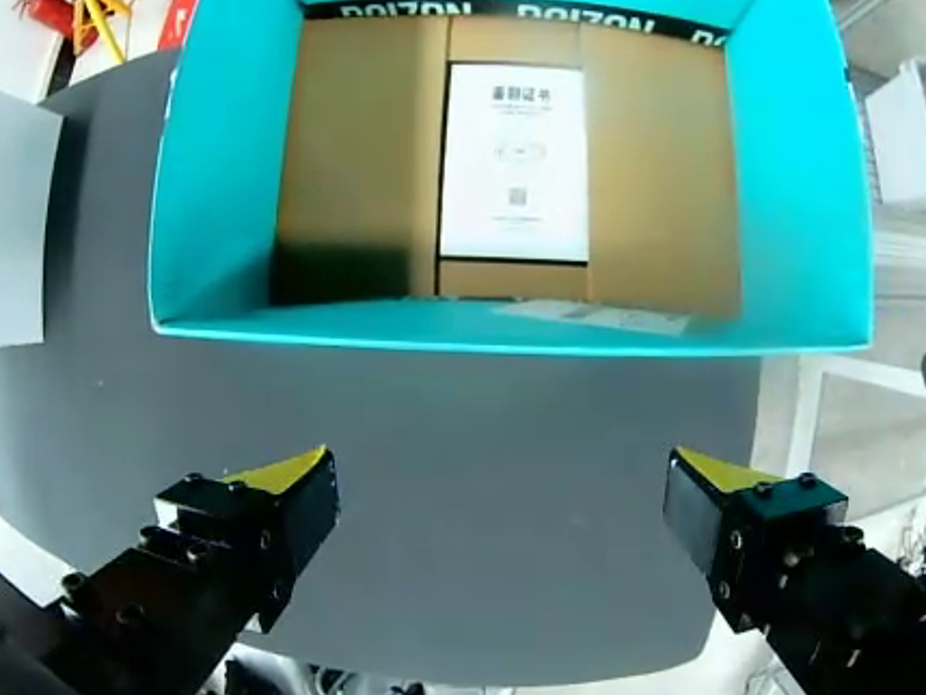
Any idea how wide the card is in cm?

11.4 centimetres.

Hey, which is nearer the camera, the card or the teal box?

The teal box.

